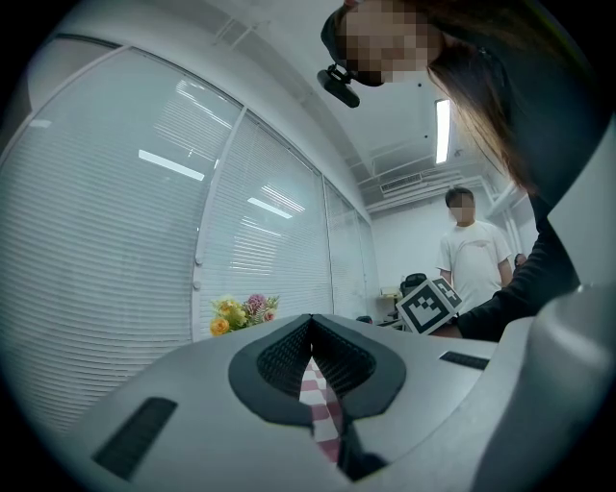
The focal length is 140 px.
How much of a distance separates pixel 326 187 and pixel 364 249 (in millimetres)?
1289

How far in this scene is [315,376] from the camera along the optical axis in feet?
1.483

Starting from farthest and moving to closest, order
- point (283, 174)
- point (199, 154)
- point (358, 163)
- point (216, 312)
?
1. point (358, 163)
2. point (283, 174)
3. point (199, 154)
4. point (216, 312)

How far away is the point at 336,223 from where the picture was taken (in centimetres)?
165.7

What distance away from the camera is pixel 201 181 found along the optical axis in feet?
1.842

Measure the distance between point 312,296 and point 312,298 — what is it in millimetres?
14

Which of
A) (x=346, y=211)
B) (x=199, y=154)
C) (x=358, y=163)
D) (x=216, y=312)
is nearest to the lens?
(x=216, y=312)

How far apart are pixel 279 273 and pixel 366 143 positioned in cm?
267.5

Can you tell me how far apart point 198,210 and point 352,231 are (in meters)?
1.906

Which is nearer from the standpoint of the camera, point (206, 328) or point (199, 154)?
point (206, 328)

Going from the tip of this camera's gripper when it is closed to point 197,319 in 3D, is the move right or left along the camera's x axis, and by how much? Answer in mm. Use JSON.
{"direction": "left", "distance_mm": 441}

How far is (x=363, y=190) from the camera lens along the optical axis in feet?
10.755

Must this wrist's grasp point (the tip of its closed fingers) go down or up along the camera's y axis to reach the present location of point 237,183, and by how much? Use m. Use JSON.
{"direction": "up", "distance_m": 0.405}

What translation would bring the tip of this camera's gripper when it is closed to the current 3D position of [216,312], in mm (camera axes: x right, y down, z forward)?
(-303, 161, 284)

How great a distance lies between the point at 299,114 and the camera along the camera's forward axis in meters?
1.484

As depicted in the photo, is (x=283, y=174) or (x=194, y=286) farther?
(x=283, y=174)

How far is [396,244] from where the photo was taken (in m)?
2.912

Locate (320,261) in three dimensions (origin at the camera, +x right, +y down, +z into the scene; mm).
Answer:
(95, 136, 1223)

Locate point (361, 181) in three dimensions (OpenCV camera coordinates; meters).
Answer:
(1.197, -1.482, 3.046)

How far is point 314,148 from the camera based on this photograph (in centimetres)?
157.1

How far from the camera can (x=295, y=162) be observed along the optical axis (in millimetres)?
1258

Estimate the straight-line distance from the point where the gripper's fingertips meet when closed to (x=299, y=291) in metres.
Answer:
0.889

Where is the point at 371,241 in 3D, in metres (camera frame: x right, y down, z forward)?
(1.319, -0.091, 2.943)

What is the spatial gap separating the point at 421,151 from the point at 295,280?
341.7 centimetres

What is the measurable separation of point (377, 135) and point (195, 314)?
3133 millimetres

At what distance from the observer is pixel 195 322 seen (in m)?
0.441

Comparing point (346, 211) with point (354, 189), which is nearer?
point (346, 211)
